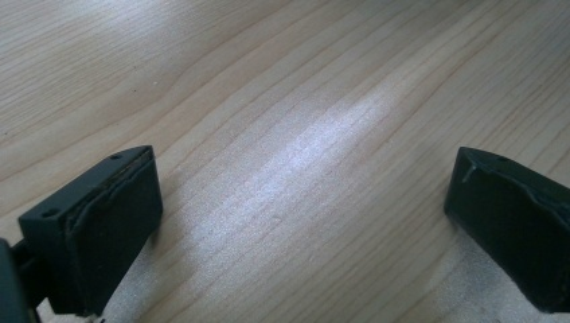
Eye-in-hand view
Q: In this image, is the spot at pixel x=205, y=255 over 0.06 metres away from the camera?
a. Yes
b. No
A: a
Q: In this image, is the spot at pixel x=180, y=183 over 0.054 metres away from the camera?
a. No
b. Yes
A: b
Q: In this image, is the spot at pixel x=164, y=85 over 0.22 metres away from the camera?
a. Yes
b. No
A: b
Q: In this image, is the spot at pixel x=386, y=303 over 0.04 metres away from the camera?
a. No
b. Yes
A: b
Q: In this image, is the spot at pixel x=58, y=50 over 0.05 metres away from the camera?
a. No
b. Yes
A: b
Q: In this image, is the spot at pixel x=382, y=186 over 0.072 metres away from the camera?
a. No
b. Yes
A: b
